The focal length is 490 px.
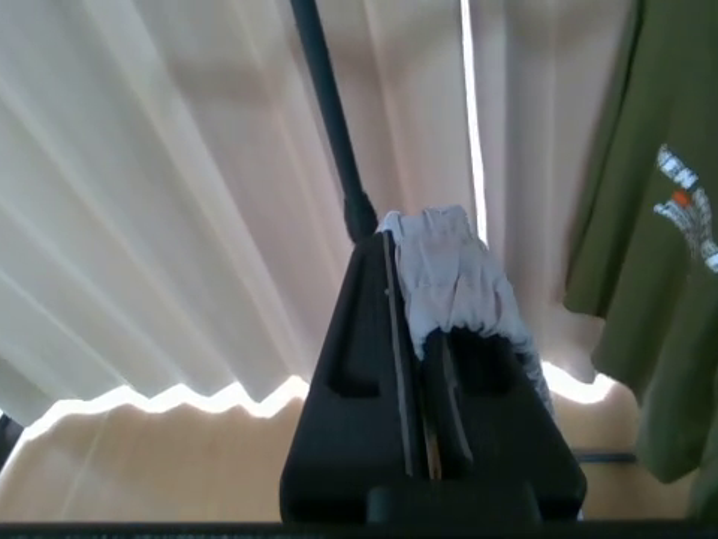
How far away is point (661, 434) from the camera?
569 millimetres

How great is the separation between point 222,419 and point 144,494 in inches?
10.42

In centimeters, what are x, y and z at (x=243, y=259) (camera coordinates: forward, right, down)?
(85.7, -20.4, -1.7)

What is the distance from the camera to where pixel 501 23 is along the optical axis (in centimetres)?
52.4

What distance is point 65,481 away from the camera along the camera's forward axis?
1345 mm

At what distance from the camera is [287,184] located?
0.717 m

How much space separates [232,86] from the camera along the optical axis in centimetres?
61.4

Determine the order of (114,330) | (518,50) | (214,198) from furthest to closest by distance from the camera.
(114,330) > (214,198) > (518,50)

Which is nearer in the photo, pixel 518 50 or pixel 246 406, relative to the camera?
pixel 518 50

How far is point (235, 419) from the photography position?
52.36 inches

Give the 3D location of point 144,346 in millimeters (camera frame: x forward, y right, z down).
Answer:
(1140, -506, 182)

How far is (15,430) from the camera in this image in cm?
148.4

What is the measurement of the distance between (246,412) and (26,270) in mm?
649

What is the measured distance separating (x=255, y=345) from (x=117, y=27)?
685 millimetres

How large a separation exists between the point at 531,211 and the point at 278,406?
0.883 metres

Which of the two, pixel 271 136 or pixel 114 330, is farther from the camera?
pixel 114 330

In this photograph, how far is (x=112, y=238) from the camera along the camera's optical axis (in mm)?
862

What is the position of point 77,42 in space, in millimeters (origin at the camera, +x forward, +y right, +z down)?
(593, -347, -280)

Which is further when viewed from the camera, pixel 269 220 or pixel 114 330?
pixel 114 330

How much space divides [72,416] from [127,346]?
54.6cm

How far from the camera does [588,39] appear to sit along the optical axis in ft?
1.749

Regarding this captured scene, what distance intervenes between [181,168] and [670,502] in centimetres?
108.5

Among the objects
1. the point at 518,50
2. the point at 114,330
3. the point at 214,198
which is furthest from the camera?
the point at 114,330
